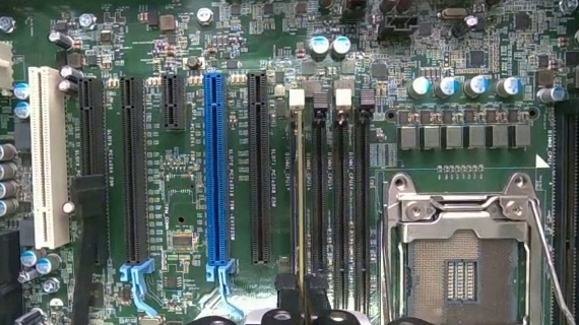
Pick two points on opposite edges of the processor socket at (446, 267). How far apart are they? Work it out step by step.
Actual size: about 7.6 cm
Edge pixels: (383, 267), (542, 267)
Size in pixels = 542 - 383 = 159 px
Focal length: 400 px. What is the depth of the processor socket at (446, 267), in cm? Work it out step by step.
Distance from the camera = focal length * actual size / size in pixels = 400 * 7.6 / 159 = 19.1 cm
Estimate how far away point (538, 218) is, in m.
0.182
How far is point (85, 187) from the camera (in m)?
0.175
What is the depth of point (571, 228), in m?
0.186
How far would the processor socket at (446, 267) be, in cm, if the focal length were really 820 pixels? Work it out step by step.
Distance from the camera = focal length * actual size / size in pixels = 820 * 7.6 / 159 = 39.2 cm
